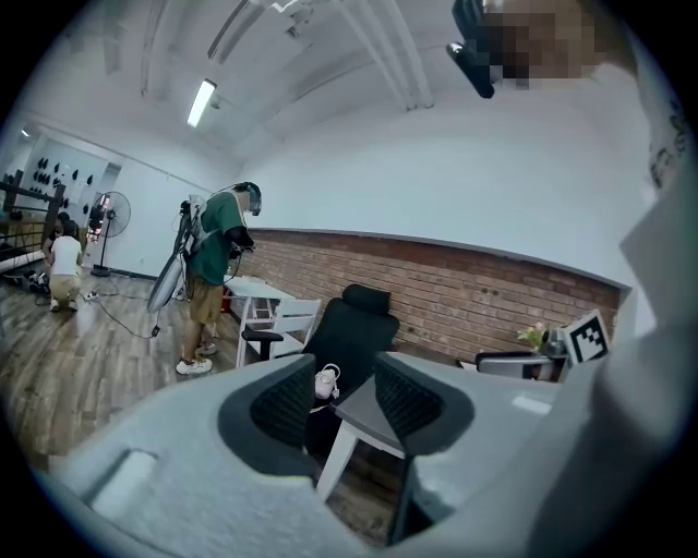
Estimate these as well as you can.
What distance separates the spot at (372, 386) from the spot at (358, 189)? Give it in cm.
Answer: 134.0
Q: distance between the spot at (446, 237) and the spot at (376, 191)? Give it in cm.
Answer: 62.9
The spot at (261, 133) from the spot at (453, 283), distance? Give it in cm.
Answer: 363.5
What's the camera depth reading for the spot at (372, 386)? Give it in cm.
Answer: 46.3
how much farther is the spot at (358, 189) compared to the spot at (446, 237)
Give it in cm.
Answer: 39.5
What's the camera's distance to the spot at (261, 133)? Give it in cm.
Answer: 218.0
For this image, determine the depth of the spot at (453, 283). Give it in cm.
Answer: 93.7
